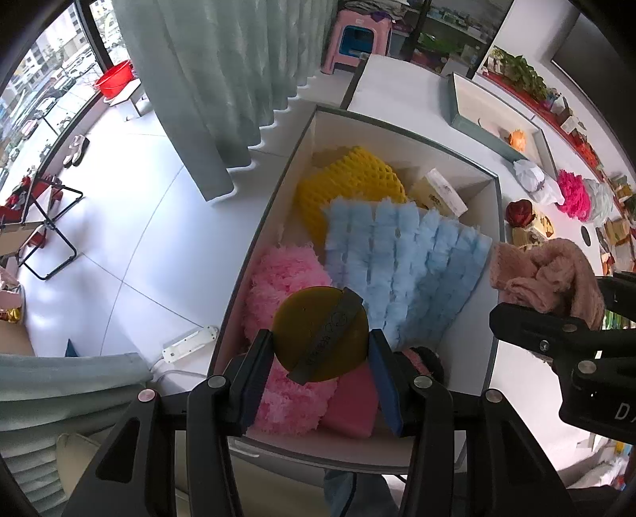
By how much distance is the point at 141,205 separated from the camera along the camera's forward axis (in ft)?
2.782

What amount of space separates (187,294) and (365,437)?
0.786 metres

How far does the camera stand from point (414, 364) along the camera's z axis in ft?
0.639

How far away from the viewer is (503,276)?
9.3 cm

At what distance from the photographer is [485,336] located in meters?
0.166

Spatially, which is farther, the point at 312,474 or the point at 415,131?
the point at 312,474

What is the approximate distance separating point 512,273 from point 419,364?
5.17 inches

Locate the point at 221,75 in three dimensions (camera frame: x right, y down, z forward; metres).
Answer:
(-0.270, -0.534, 0.467)

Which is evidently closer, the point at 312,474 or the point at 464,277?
the point at 464,277

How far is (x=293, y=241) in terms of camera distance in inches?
9.95

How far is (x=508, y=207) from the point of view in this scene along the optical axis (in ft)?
0.953

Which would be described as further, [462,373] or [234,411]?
[462,373]

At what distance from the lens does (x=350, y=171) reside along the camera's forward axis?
229 millimetres

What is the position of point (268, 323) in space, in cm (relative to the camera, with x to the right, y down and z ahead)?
(-3.5, 3.5, 16.0)

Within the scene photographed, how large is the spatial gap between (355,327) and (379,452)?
12.8cm

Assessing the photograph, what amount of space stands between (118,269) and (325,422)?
104.5 cm

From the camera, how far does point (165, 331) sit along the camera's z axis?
0.730 m
